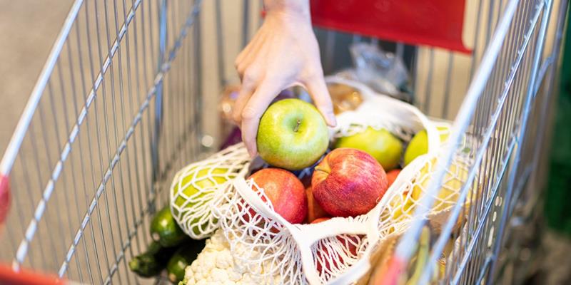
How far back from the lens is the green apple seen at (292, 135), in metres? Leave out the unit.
0.983
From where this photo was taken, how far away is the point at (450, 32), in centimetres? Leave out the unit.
119.6
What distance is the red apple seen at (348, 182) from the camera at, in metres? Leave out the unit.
0.944
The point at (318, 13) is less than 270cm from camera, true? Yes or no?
Yes.
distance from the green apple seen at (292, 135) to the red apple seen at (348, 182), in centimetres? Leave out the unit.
8.4
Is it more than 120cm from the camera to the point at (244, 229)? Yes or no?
No.
